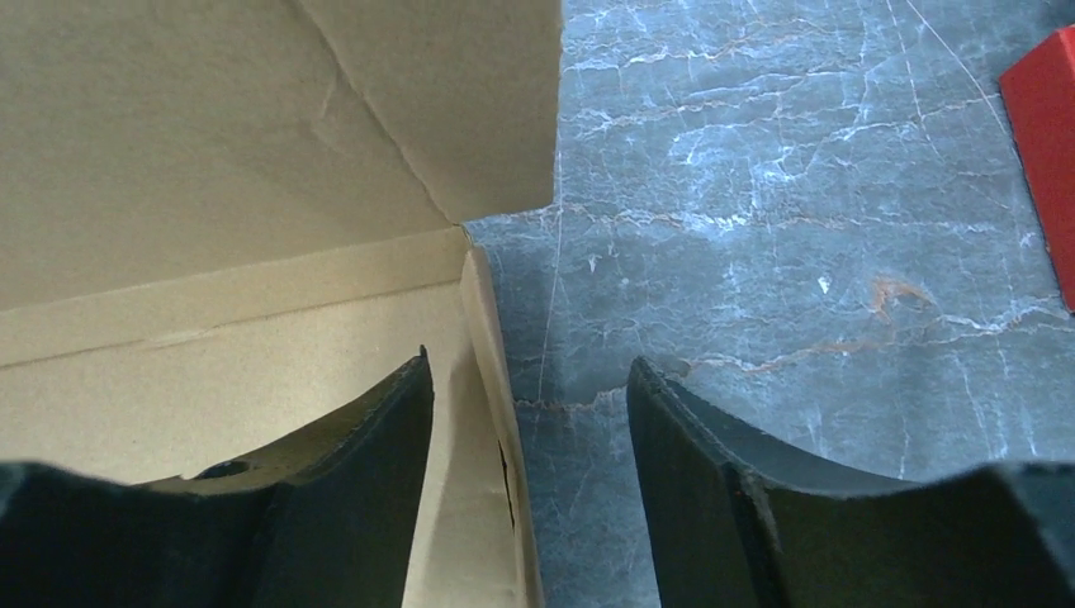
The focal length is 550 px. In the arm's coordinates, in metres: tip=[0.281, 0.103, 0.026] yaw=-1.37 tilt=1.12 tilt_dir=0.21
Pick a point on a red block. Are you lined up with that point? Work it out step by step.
Red block: pixel (1040, 79)
Where the gripper would land if lowered straight down: (532, 374)
Offset right in the picture ≈ 0.155 m
Offset up in the picture ≈ 0.085 m
Picture right, in the arm's axes = (cos(yaw), sin(yaw)) = (cos(-1.37), sin(-1.37)) = (0.199, -0.980)
Picture up, in the arm's axes = (-sin(yaw), cos(yaw)) = (0.980, 0.199)
Move = offset right × picture right + offset up × picture up = 0.155 × (0.199, -0.980) + 0.085 × (0.980, 0.199) = (0.114, -0.135) m
Goal = tip + move = (0.281, 0.103) + (0.114, -0.135) = (0.395, -0.032) m
Distance to move = √(0.114² + (-0.135)²) = 0.177 m
Lined up (within 0.02 m)? 0.177 ≥ 0.02, so no
